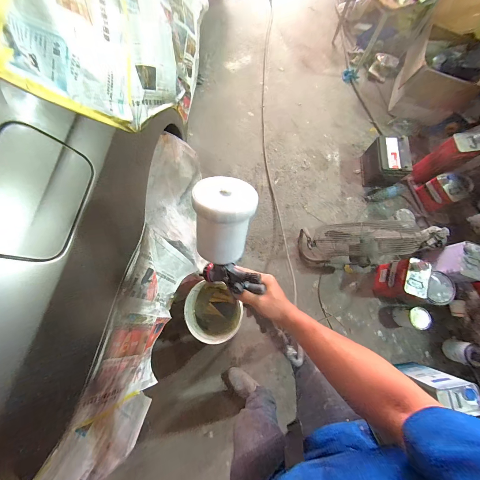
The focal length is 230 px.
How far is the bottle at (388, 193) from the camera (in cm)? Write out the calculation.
Endpoints: (364, 199), (406, 187)
Actual span ≈ 25.1 cm
Span in pixels = √((406 − 364)² + (199 − 187)²) = 44 px
Distance = focal length × actual span ÷ span in pixels = 230 × 25.1 ÷ 44 = 131.2 cm
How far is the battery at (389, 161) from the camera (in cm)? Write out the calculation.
Endpoints: (359, 161), (412, 161)
Actual span ≈ 29.8 cm
Span in pixels = 412 − 359 = 53 px
Distance = focal length × actual span ÷ span in pixels = 230 × 29.8 ÷ 53 = 129.3 cm
